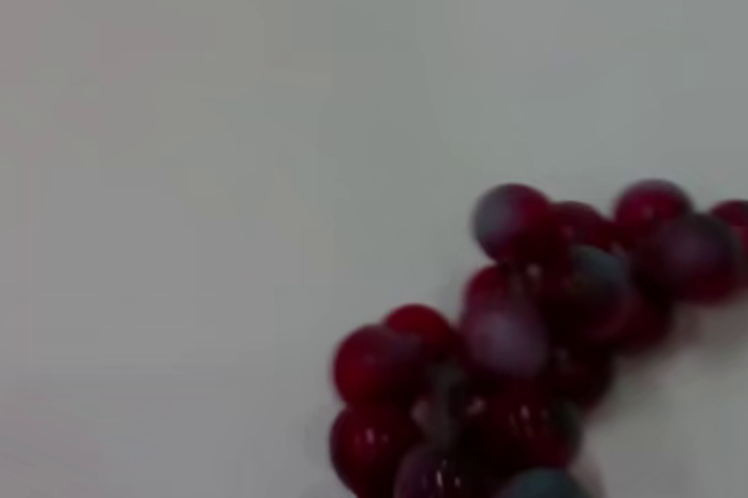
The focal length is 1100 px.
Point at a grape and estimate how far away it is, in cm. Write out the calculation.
Pixel: (513, 212)
Edge pixels: (471, 224), (550, 224)
Size in the image = 550 − 471 = 79 px
Actual size ≈ 1.9 cm
Depth = focal length × actual size ÷ size in the image = 1100 × 1.9 ÷ 79 = 26.5 cm
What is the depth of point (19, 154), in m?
0.389
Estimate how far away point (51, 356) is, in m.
0.319
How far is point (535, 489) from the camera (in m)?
0.215
